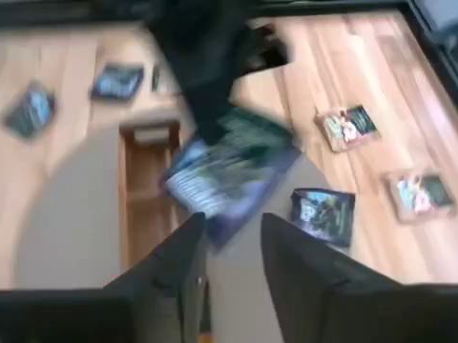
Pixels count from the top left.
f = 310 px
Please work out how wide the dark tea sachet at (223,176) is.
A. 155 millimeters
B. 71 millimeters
B. 71 millimeters
